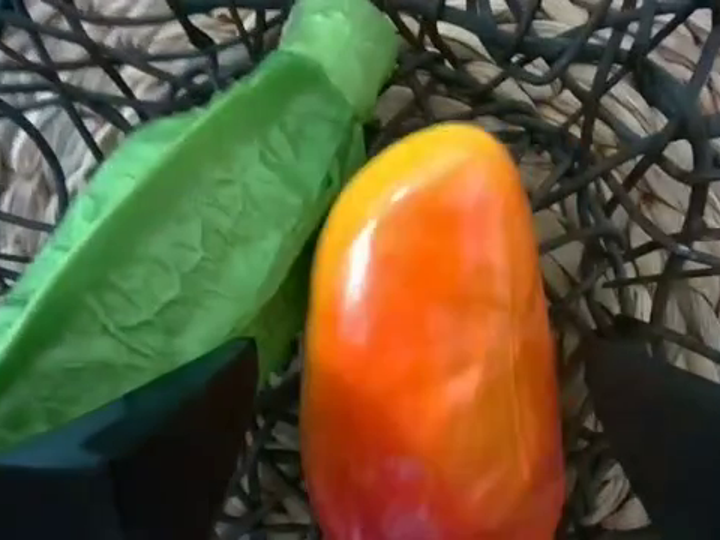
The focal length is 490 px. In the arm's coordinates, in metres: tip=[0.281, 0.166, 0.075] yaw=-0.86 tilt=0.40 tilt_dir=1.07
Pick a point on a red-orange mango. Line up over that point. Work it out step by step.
Red-orange mango: at (438, 330)
Where the gripper would land: (425, 359)
Gap right in the picture ≈ 0.004 m
Gap up in the picture ≈ 0.007 m
Picture right, in the arm's axes = (cos(yaw), sin(yaw)) = (cos(-0.86), sin(-0.86)) = (0.652, -0.758)
Picture up, in the arm's axes = (-sin(yaw), cos(yaw)) = (0.758, 0.652)
Move = gap right × picture right + gap up × picture up = 0.004 × (0.652, -0.758) + 0.007 × (0.758, 0.652) = (0.008, 0.002) m
New position = tip + move = (0.281, 0.166) + (0.008, 0.002) = (0.289, 0.168) m
Distance to move = √(0.008² + 0.002²) = 0.008 m
Lined up before the move (within 0.02 m)? 0.008 < 0.02, so yes
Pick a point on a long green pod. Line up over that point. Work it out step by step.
Long green pod: at (167, 257)
Where the gripper would land: (425, 359)
Gap right in the picture ≈ -0.053 m
Gap up in the picture ≈ 0.022 m
Picture right, in the arm's axes = (cos(yaw), sin(yaw)) = (cos(-0.86), sin(-0.86)) = (0.652, -0.758)
Picture up, in the arm's axes = (-sin(yaw), cos(yaw)) = (0.758, 0.652)
Move = gap right × picture right + gap up × picture up = -0.053 × (0.652, -0.758) + 0.022 × (0.758, 0.652) = (-0.018, 0.055) m
New position = tip + move = (0.281, 0.166) + (-0.018, 0.055) = (0.263, 0.221) m
Distance to move = √((-0.018)² + 0.055²) = 0.058 m
Lined up before the move (within 0.02 m)? 0.058 ≥ 0.02, so no
